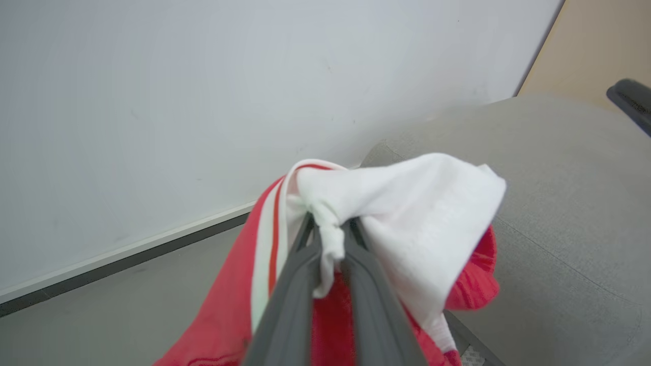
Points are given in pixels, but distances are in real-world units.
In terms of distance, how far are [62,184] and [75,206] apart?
53 millimetres

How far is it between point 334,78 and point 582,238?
0.614 m

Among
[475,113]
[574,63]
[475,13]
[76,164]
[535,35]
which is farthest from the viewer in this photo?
[535,35]

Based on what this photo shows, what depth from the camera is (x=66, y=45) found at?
0.347 metres

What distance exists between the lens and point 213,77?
0.497 metres

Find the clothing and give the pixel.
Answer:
[407,213]

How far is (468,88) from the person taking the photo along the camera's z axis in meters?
1.110

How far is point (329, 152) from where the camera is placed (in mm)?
821

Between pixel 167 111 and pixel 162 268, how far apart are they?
40.6 cm

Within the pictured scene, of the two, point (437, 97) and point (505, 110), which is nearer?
point (505, 110)

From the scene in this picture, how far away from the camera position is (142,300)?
1.857 feet

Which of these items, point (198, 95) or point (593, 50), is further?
point (593, 50)

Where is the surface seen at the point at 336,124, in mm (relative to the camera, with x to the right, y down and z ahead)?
(32, -216, 769)

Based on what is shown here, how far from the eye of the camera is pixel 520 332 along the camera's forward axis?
0.402m

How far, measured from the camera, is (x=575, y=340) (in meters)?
0.347

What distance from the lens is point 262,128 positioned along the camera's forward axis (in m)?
0.626

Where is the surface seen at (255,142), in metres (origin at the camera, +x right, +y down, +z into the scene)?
(-0.182, -0.133, 0.636)

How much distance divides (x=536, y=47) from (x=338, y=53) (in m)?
1.327
